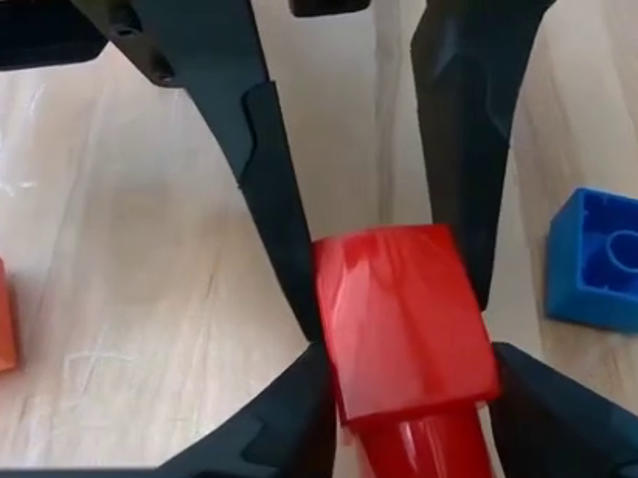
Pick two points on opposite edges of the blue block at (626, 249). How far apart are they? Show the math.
Actual size ≈ 3.6 cm
Opposite edges: (611, 328), (636, 200)
Size in the image = √((636 - 611)² + (328 - 200)²) = 130 px
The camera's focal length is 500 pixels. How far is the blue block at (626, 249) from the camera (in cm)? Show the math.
Depth = focal length · actual size / size in the image = 500 · 3.6 / 130 = 13.8 cm
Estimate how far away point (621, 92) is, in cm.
18.7
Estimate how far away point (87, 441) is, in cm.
12.3
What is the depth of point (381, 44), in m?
0.19
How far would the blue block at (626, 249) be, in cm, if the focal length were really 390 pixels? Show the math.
Depth = focal length · actual size / size in the image = 390 · 3.6 / 130 = 10.8 cm
